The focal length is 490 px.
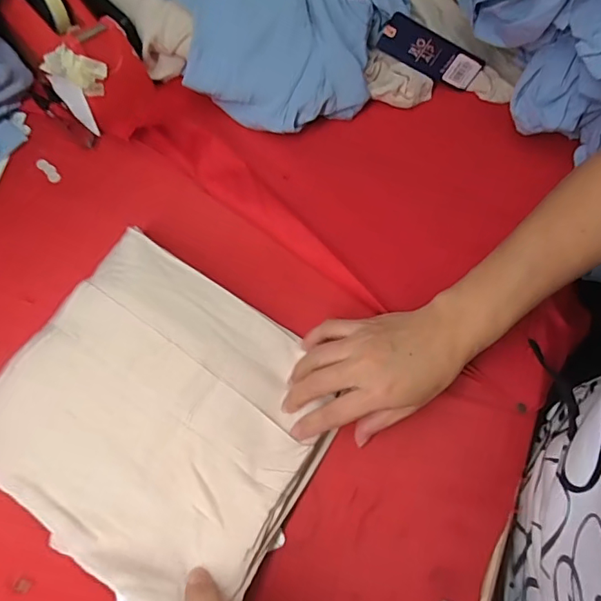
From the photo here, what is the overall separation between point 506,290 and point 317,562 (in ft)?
0.81

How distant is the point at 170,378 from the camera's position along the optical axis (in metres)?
0.40

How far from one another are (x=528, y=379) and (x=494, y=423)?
5.0 centimetres

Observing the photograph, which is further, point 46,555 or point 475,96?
point 475,96

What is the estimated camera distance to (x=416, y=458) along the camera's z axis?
404 mm

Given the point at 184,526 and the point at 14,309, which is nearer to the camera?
the point at 184,526

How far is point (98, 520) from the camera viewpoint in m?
0.38

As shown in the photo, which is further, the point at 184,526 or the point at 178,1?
the point at 178,1

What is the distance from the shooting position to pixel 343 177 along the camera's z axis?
51.0 cm

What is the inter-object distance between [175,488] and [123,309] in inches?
5.66

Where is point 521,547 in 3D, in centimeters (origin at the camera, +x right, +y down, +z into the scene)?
(17.4, 19.3, 37.9)

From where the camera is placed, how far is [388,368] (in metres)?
0.36

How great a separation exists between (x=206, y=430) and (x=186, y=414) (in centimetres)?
2.0

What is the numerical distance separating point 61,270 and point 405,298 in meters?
0.32

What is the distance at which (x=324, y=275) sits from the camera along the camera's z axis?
0.46 meters

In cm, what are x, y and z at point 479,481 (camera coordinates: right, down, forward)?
(14.8, 14.8, 40.0)

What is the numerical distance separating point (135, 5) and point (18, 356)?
36.0cm

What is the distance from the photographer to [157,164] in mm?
507

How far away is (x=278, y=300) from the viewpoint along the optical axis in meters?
0.47

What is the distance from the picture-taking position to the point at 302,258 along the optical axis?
1.544 ft

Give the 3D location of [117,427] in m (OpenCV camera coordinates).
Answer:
(-0.137, 0.096, 0.396)

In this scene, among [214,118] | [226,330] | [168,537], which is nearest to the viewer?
[168,537]

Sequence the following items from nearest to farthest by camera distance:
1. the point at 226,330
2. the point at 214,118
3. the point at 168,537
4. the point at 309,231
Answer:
the point at 168,537, the point at 226,330, the point at 309,231, the point at 214,118
